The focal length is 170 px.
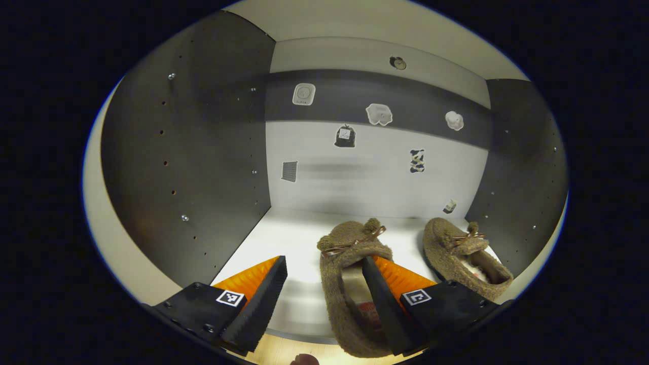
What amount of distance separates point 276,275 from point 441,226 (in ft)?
0.806

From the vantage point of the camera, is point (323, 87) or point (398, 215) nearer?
point (323, 87)

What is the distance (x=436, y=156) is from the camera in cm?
26.6

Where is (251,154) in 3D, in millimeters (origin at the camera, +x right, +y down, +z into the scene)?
(-120, -58, 248)

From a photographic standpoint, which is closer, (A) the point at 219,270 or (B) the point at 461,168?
(A) the point at 219,270

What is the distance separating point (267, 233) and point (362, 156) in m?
0.235

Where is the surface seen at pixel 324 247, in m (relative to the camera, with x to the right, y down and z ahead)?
(0.001, 0.075, 0.161)

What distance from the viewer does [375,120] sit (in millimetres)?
253

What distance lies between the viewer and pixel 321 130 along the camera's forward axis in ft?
0.894

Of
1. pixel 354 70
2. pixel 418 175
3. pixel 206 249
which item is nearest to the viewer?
pixel 206 249

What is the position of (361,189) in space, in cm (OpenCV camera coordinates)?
(7.6, 1.1, 32.1)

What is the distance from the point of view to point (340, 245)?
0.156 m

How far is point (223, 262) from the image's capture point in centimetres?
17.8

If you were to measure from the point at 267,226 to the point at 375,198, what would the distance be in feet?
0.748

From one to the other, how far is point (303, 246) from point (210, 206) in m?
0.160

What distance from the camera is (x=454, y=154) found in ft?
0.841

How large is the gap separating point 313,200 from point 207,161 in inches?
9.32

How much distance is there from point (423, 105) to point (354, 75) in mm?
138

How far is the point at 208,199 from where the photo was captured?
156 mm

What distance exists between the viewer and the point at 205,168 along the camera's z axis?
14.6 cm

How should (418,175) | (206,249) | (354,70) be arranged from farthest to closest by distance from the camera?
(418,175), (354,70), (206,249)

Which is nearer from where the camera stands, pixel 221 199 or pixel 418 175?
pixel 221 199

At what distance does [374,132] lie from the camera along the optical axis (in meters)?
0.264
